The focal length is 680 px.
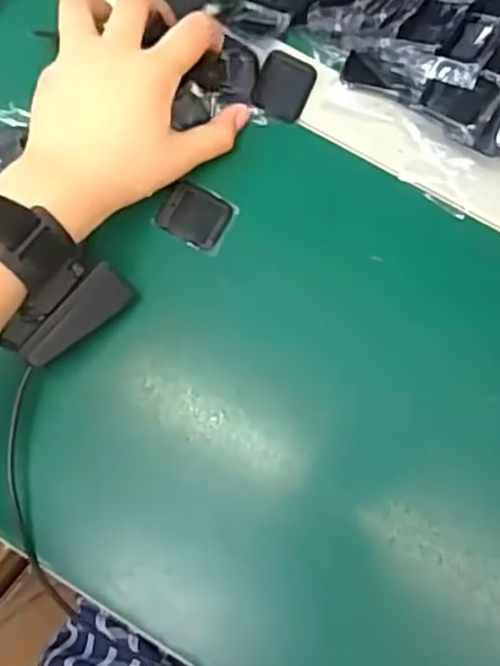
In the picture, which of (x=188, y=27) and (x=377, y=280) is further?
(x=377, y=280)

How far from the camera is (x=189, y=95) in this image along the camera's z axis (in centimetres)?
41.4

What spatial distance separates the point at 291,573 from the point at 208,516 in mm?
82

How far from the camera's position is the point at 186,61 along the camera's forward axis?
0.385 m

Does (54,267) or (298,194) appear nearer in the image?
(54,267)

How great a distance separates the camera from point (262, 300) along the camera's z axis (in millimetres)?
462

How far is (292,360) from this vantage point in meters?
0.484

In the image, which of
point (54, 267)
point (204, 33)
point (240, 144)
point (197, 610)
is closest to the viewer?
point (54, 267)

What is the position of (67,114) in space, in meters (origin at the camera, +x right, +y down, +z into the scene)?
(-0.094, -0.113, 0.363)

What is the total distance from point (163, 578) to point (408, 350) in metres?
0.279

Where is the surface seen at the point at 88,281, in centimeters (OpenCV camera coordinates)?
(-8.9, -2.8, 38.1)

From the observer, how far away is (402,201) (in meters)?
0.419

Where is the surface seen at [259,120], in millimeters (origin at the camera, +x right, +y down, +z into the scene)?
(6, -131, 428)

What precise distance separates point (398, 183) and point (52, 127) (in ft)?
0.656

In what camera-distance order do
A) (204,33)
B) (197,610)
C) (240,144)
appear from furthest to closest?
(197,610) > (240,144) > (204,33)

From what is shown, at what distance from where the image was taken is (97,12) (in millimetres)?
395

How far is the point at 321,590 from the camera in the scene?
0.519 m

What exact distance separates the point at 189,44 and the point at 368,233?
153 mm

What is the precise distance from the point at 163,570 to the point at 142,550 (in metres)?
0.024

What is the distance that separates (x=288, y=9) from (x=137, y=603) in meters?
0.454

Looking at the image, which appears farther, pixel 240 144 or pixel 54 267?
pixel 240 144

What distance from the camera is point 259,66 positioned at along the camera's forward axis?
1.405 feet

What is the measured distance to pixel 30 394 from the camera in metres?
0.396
